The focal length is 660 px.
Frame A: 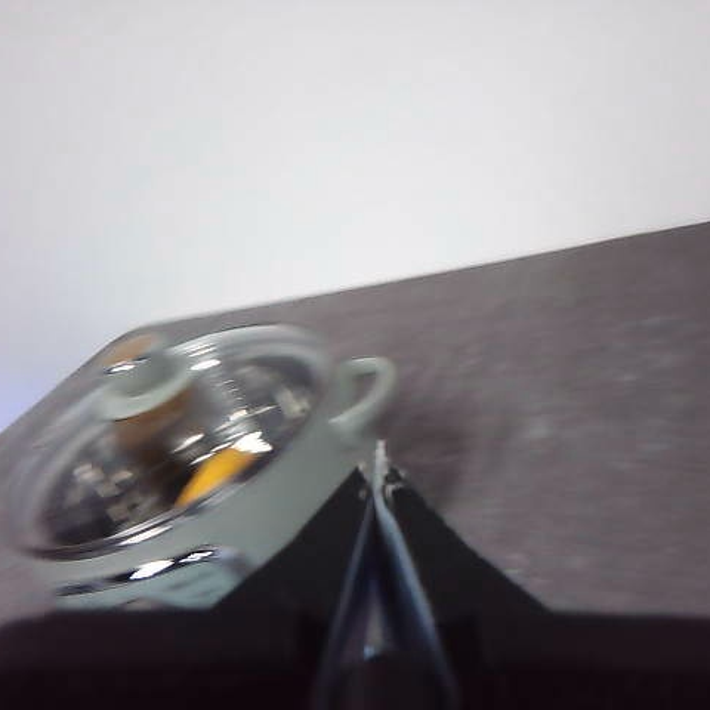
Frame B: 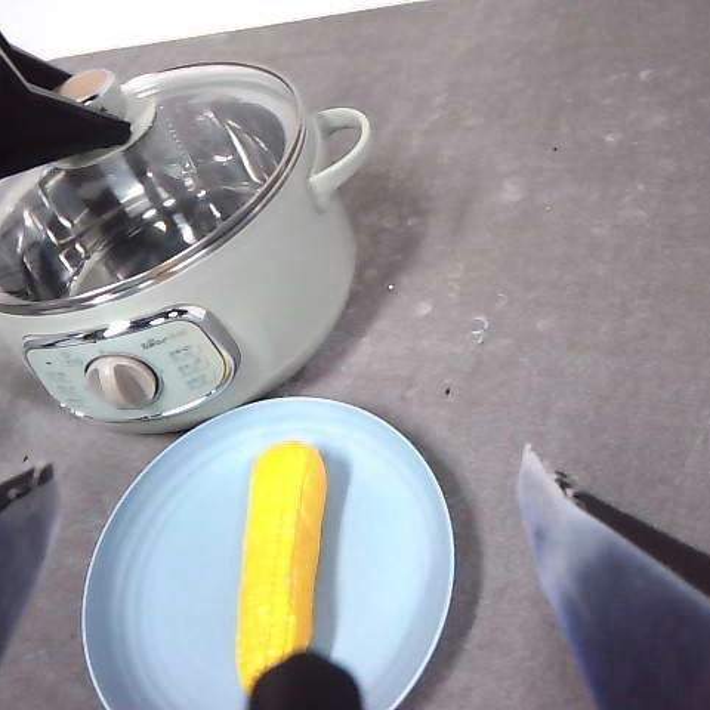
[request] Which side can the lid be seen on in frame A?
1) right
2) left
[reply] 2)
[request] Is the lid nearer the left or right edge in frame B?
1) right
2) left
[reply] 2)
